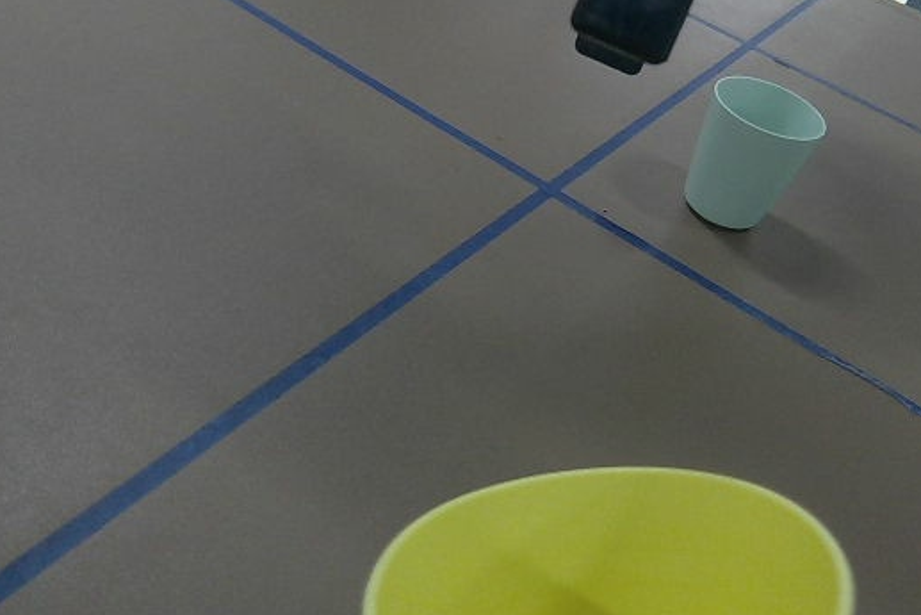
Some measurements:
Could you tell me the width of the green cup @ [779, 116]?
approx. 6.6 centimetres
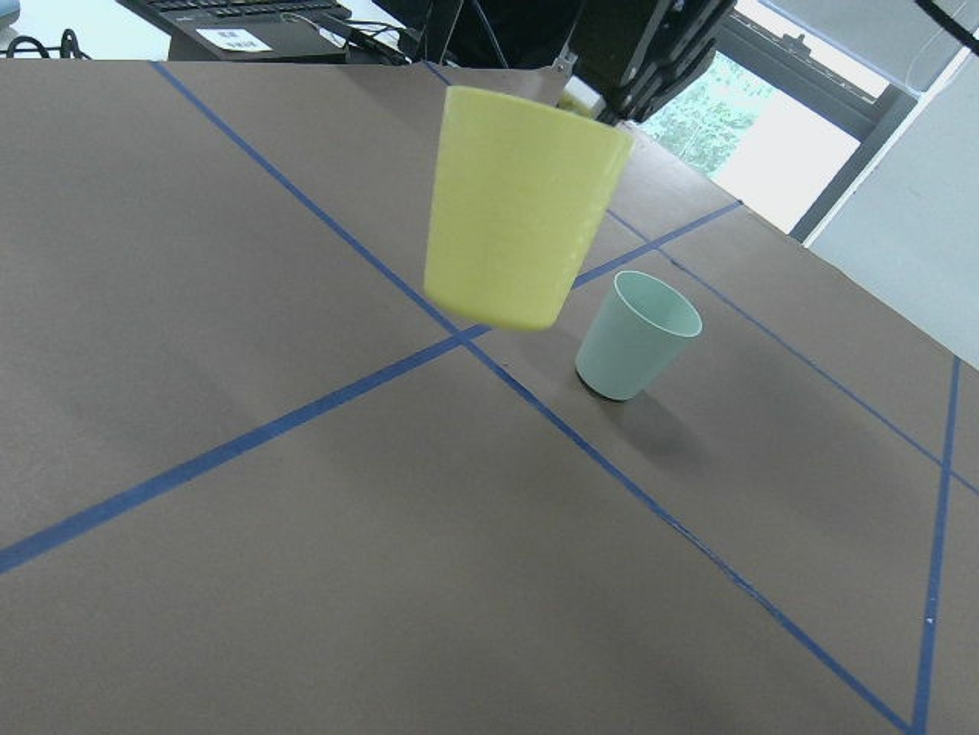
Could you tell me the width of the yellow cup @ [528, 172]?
approx. 6.4 centimetres
